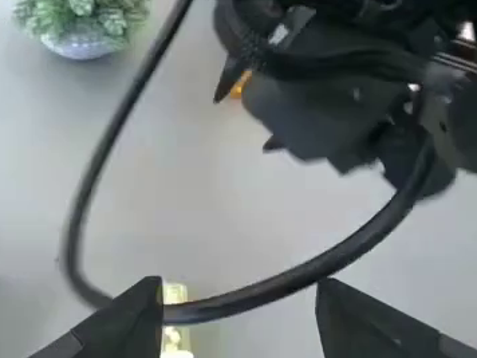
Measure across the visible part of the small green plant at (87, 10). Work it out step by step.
Physical size: about 12.3 cm
Edge pixels: (14, 10), (148, 10)
Size in the image = 148 - 14 = 134 px
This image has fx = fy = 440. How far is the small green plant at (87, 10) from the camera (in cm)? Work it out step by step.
Depth = focal length * physical size / size in the image = 440 * 12.3 / 134 = 40.4 cm
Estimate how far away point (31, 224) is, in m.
0.365
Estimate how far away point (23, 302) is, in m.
0.332
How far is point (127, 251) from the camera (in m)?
0.371
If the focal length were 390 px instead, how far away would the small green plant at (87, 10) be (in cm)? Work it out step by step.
Depth = focal length * physical size / size in the image = 390 * 12.3 / 134 = 35.8 cm
